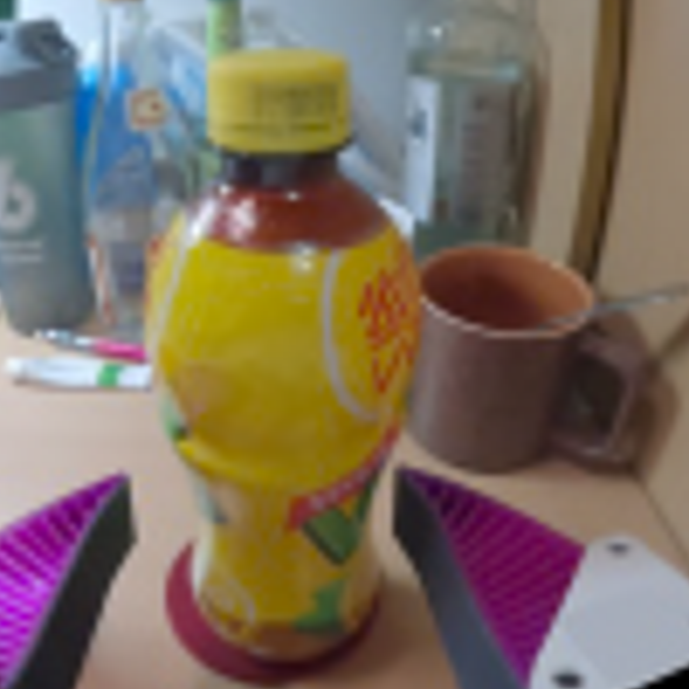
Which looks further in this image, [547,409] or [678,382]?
[547,409]

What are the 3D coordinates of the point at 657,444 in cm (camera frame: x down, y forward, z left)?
(5.8, 28.2, -16.5)

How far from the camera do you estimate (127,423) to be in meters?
0.331

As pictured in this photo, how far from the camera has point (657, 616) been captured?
0.080 meters

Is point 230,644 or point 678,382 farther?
point 678,382

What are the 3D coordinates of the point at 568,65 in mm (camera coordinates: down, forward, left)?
(-143, 284, -126)

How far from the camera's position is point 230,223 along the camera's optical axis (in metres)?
0.116

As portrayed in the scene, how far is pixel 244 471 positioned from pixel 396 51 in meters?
0.570

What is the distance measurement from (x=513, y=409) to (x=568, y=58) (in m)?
0.186

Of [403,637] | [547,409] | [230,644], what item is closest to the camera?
[230,644]

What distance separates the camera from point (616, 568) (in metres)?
0.096

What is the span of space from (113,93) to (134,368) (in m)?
0.174

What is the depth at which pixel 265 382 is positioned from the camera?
0.119 meters

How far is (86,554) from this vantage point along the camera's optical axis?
11.3cm

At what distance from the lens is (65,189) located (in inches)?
13.94

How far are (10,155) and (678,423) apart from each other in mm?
409

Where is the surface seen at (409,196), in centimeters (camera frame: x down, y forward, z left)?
(-9.1, 36.8, -4.2)

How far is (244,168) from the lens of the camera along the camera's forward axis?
0.116 meters

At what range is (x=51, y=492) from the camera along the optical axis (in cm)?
28.0

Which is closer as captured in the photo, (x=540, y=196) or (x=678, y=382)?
(x=678, y=382)

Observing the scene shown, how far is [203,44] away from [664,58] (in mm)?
297

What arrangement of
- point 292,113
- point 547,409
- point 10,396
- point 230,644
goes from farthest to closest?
point 10,396, point 547,409, point 230,644, point 292,113

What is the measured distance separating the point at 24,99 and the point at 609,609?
37.1 cm
